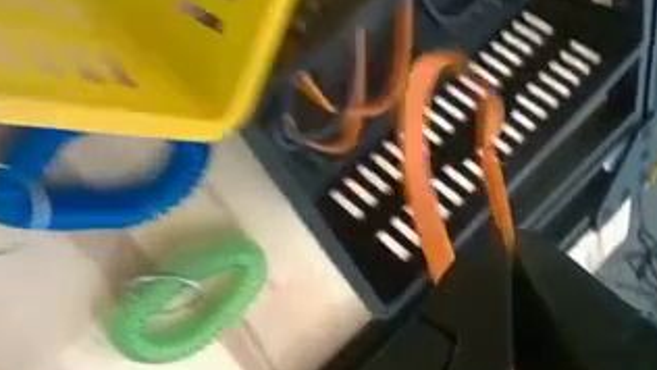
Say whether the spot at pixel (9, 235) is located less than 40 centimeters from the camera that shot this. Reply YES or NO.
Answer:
YES.
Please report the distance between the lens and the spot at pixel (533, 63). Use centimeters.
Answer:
26.2
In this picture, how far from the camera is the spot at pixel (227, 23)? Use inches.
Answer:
5.5
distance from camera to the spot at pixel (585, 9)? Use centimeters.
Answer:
25.8
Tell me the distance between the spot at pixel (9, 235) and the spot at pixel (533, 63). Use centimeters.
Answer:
18.8
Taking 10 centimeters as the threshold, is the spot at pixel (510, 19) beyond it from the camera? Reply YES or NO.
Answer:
YES.
